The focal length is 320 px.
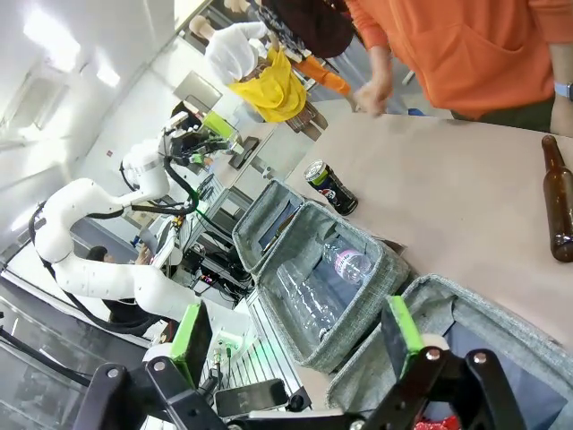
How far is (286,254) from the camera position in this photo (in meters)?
0.71

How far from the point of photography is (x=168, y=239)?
2501mm

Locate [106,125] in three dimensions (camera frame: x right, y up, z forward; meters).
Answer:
(-2.886, 1.531, 4.525)

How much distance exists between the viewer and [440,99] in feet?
1.80

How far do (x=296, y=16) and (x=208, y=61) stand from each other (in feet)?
2.87

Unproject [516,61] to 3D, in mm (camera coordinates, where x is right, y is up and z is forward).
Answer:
(383, 267, 400)

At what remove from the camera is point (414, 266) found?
49.6 centimetres

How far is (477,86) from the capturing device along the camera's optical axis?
1.563ft

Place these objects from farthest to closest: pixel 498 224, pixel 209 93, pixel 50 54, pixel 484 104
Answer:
pixel 209 93 → pixel 50 54 → pixel 484 104 → pixel 498 224

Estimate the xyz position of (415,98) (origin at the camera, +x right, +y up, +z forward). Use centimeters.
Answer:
(105.8, 100.3, 240.3)

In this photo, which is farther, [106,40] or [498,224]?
[106,40]

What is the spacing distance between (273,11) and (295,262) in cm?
167.6

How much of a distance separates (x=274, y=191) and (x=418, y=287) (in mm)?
647

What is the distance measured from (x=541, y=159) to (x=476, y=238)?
0.556ft

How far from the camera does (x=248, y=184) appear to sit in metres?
2.35

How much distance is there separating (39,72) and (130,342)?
9.796 feet

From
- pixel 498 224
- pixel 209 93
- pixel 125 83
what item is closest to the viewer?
pixel 498 224

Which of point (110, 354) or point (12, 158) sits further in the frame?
point (110, 354)

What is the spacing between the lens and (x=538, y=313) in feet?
0.96

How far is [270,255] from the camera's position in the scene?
0.69 metres

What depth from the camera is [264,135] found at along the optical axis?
2.29m

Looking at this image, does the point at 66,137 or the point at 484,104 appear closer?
the point at 484,104

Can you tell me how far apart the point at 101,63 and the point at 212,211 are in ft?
8.06
